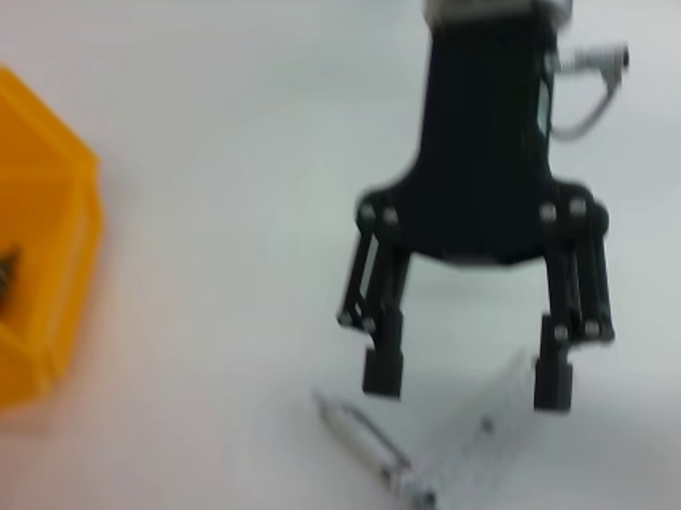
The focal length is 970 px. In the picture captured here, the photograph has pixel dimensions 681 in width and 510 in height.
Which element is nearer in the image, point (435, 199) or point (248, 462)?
point (435, 199)

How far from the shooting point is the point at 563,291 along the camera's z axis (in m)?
0.34

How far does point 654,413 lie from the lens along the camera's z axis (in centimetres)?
46.2

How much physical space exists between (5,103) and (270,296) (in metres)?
0.16

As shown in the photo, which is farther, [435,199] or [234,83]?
[234,83]

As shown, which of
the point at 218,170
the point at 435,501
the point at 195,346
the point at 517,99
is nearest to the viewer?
the point at 517,99

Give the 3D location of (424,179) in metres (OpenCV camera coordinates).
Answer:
(0.030, -0.027, 0.349)

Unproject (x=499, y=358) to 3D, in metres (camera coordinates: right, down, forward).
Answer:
(0.079, 0.052, 0.486)

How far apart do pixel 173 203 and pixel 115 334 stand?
0.338 ft

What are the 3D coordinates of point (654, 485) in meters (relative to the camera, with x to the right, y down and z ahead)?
(0.138, 0.102, 0.435)

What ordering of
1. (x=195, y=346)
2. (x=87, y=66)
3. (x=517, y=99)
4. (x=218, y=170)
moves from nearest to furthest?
(x=517, y=99) < (x=195, y=346) < (x=218, y=170) < (x=87, y=66)

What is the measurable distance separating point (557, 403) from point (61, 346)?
222 millimetres

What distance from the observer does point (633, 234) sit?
0.55 m

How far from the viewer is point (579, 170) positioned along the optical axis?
0.59m

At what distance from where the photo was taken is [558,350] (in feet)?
1.12

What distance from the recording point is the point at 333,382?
1.563 feet

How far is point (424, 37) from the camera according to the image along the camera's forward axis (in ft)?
2.27

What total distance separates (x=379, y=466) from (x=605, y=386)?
12.0 cm

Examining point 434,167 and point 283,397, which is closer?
point 434,167

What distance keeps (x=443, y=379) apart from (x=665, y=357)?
0.11m

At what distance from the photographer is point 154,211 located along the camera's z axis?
0.57m

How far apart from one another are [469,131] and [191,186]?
27.2 centimetres

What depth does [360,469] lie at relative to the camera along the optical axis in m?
0.44
